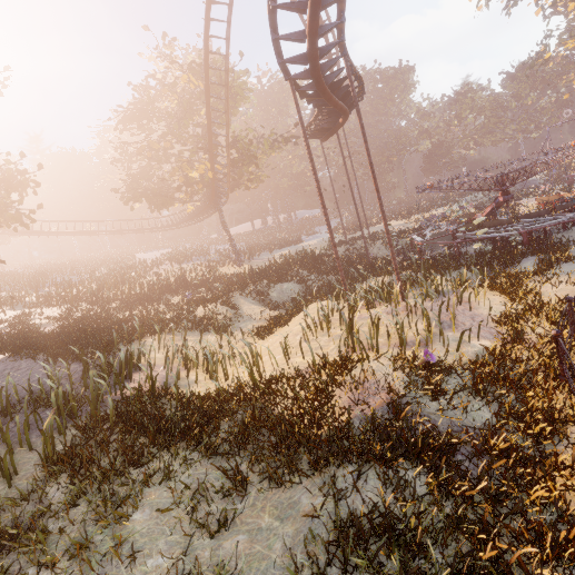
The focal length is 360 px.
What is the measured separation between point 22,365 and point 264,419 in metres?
11.1

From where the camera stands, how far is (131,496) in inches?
229

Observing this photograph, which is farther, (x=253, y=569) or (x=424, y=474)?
(x=424, y=474)

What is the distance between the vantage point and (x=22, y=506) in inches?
229

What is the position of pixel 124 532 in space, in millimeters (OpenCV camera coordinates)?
(-2353, 3494, 5115)

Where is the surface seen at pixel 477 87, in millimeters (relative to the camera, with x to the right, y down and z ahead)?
(40271, -42740, 76352)

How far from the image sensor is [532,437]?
6674 millimetres

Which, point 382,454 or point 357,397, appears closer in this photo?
point 382,454

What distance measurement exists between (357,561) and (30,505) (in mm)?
5335

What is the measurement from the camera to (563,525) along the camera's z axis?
5144 mm

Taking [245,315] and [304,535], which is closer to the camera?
[304,535]

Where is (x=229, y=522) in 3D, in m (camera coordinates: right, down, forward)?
(-0.91, 3.60, 5.57)

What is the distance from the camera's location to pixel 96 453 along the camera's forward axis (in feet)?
21.3

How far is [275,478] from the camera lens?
20.7ft

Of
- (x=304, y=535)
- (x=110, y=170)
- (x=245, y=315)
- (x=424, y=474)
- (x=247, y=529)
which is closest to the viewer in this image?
(x=304, y=535)

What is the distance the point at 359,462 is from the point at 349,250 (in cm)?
2481

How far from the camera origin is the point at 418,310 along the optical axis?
12.6m

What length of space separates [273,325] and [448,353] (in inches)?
329

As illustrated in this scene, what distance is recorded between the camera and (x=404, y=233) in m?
28.7

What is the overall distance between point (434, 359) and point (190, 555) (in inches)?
236

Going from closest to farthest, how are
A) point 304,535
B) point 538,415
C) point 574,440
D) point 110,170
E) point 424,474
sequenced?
1. point 304,535
2. point 424,474
3. point 574,440
4. point 538,415
5. point 110,170

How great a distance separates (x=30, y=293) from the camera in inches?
1047

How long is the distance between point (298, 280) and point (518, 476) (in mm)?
17696
